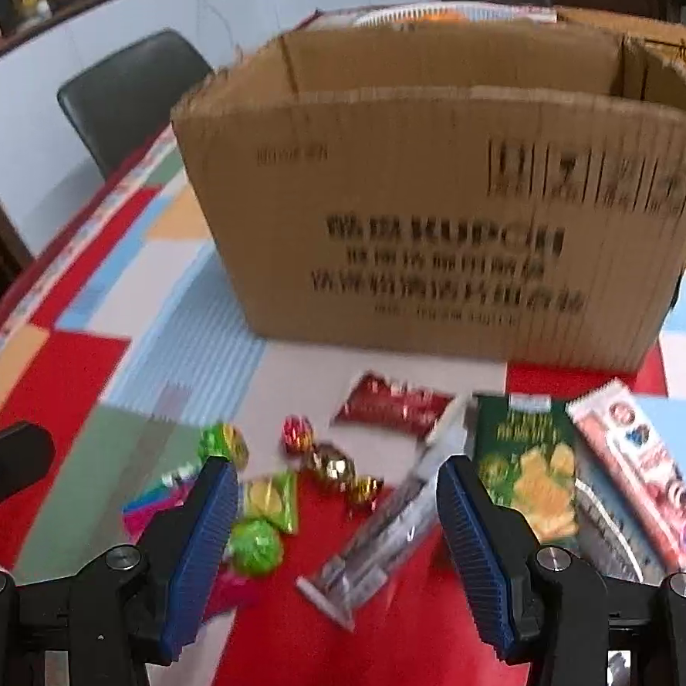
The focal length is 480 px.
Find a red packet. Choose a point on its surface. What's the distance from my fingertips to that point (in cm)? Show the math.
Where the fingertips would meet: pixel (340, 469), depth ≈ 12.9 cm
Red packet: pixel (393, 406), depth ≈ 23.1 cm
Ahead = object depth - fingertip depth = 23.1 - 12.9 = 10.2 cm
Right of the fingertips ≈ 2.6 cm
Down from the fingertips ≈ -0.3 cm
Distance = √(ahead² + right² + down²) = √(10.2² + 2.6² + (-0.3)²) = 10.5 cm
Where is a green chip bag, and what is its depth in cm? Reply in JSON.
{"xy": [532, 471], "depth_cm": 18.3}
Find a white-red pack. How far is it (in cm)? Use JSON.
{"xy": [655, 487], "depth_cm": 17.0}
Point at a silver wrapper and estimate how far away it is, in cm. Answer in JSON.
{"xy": [377, 549], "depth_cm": 18.6}
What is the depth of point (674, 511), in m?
0.162
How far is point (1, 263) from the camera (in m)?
0.962
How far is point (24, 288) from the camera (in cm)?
39.9
